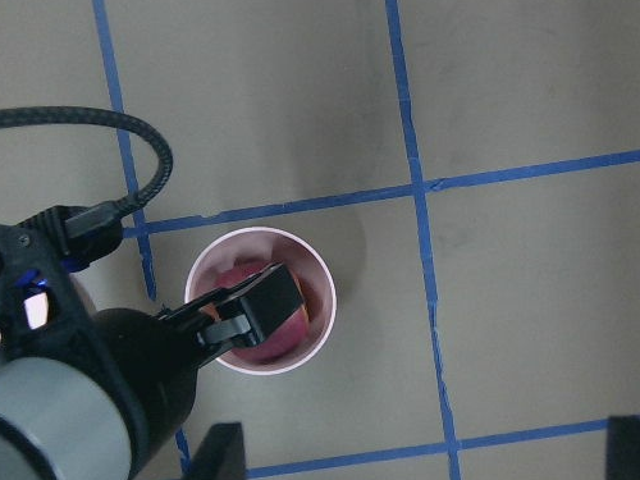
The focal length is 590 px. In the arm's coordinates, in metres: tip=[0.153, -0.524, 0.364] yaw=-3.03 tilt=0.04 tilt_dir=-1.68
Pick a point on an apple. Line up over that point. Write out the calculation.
Apple: at (296, 329)
Going straight down, the gripper lands at: (392, 258)
Offset right in the picture ≈ -0.082 m
Offset up in the picture ≈ -0.055 m
Picture right, in the arm's axes = (cos(yaw), sin(yaw)) = (cos(-3.03), sin(-3.03)) = (-0.994, -0.111)
Picture up, in the arm's axes = (-sin(yaw), cos(yaw)) = (0.111, -0.994)
Move = offset right × picture right + offset up × picture up = -0.082 × (-0.994, -0.111) + (-0.055) × (0.111, -0.994) = (0.075, 0.064) m
Goal = tip + move = (0.153, -0.524) + (0.075, 0.064) = (0.228, -0.460) m
Distance to move = √(0.075² + 0.064²) = 0.099 m
Lined up to begin with (within 0.02 m)? 0.099 ≥ 0.02, so no
